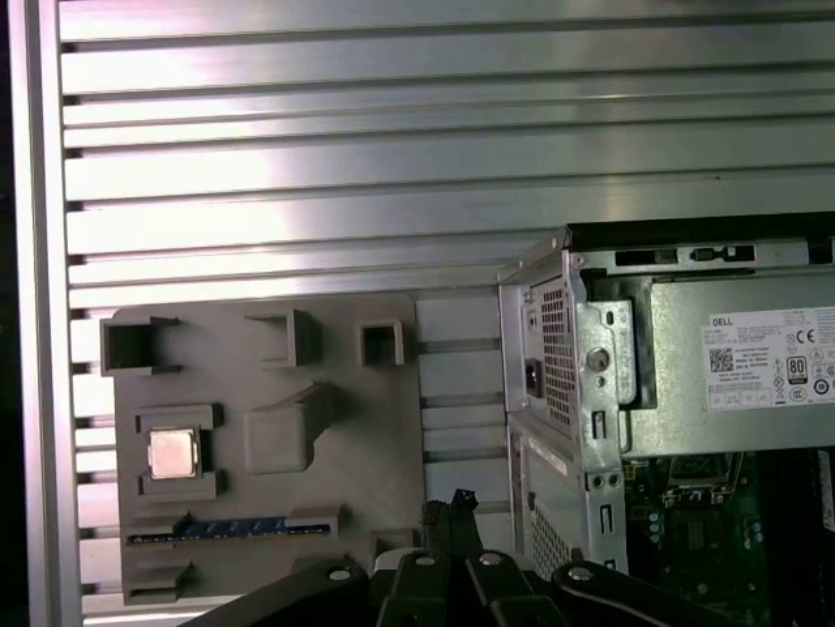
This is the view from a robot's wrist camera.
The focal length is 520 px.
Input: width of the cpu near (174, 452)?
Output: 3.5 centimetres
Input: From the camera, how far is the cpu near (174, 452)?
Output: 35.8 centimetres
